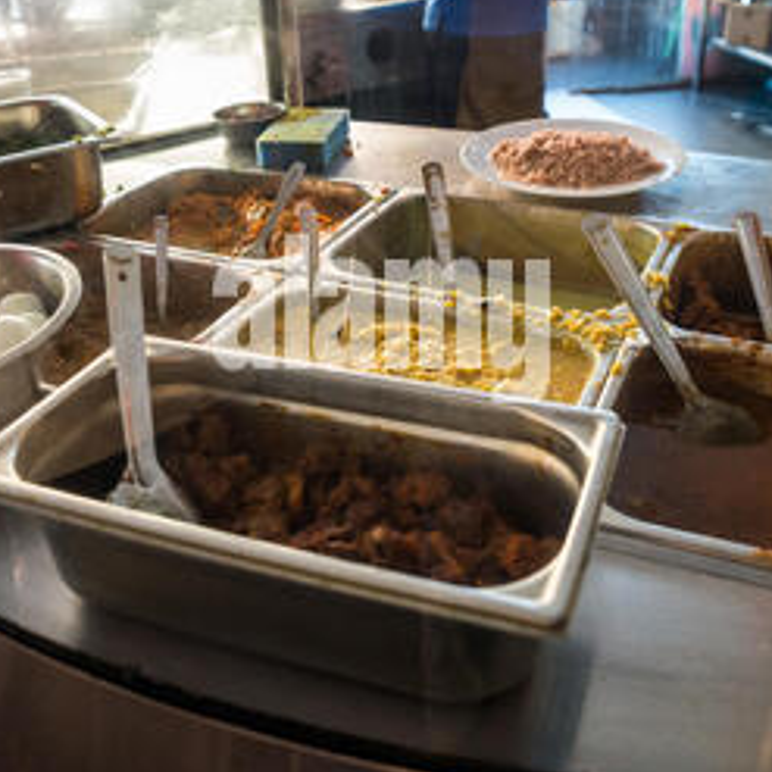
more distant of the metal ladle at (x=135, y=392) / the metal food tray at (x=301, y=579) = the metal ladle
